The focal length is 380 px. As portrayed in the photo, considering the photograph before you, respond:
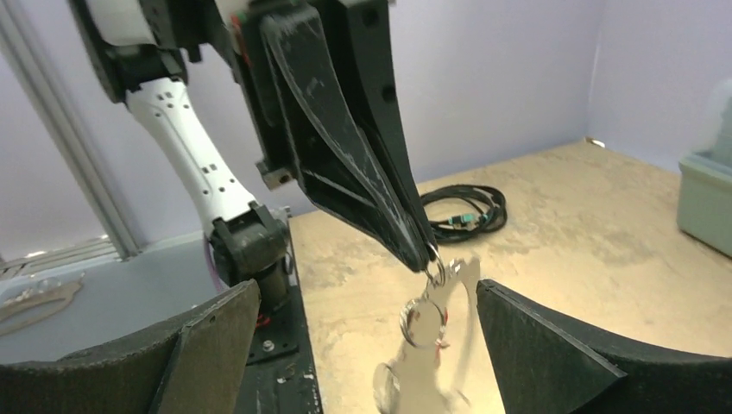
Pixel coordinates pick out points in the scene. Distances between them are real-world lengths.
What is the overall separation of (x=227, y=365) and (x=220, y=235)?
1.117 feet

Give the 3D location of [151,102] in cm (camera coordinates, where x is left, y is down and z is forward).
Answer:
(26.2, -12.9, 44.0)

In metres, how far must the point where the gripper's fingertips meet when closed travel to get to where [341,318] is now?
0.37

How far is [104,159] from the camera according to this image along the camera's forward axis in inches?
25.79

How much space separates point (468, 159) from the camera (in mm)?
848

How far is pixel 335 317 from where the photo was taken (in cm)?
49.8

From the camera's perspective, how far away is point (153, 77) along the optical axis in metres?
0.45

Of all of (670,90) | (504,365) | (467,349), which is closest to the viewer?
(504,365)

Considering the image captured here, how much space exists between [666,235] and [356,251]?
1.523 feet

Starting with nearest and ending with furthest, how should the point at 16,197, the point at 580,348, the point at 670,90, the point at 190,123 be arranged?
the point at 580,348, the point at 190,123, the point at 670,90, the point at 16,197

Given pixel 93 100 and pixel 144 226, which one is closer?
pixel 93 100

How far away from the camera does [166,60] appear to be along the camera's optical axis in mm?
456

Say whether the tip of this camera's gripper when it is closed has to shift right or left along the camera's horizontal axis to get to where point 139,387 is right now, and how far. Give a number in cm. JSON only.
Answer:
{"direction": "left", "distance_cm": 4.3}

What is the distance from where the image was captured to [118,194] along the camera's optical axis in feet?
2.25

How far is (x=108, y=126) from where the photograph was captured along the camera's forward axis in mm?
636

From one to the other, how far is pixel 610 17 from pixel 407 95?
0.46 meters

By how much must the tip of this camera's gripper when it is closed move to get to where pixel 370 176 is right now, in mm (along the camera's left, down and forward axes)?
(-1, -51, 21)

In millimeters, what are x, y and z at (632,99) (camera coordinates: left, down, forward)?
(-535, -230, 763)

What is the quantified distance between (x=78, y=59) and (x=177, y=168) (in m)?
0.32

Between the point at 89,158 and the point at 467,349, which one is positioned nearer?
the point at 467,349

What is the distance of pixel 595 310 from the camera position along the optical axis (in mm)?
441

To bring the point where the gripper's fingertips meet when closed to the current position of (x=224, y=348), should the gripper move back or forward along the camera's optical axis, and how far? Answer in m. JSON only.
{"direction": "back", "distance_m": 0.035}

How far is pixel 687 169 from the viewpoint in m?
0.49

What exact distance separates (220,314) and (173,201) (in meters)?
0.70

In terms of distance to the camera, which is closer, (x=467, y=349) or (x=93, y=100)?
(x=467, y=349)

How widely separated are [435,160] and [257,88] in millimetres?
692

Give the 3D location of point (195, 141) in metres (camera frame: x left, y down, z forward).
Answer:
(0.215, -0.085, 0.454)
